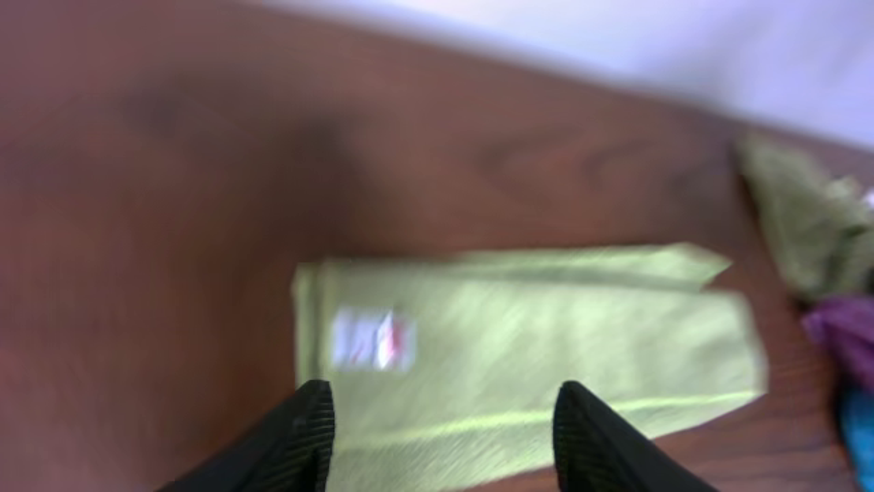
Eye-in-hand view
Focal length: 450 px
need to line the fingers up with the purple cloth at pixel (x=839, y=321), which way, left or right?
right
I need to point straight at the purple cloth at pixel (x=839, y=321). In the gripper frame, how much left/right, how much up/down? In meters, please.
right by 0.341; down by 0.151
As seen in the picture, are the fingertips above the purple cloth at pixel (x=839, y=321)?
no
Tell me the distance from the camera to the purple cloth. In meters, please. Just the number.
0.376
